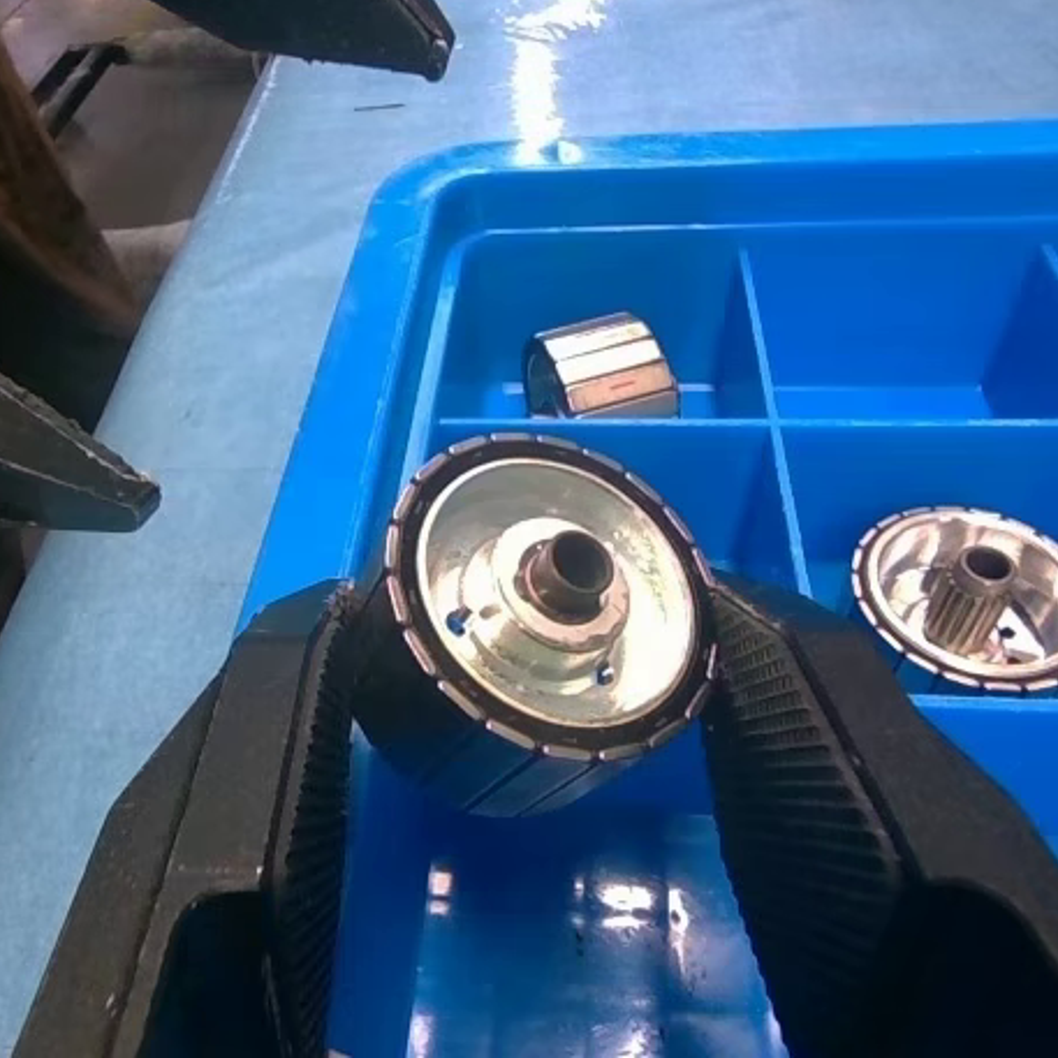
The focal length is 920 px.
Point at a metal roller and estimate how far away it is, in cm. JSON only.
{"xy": [538, 635], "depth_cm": 8.7}
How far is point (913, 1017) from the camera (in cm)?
6.6
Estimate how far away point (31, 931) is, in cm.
15.2
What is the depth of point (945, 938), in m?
0.062
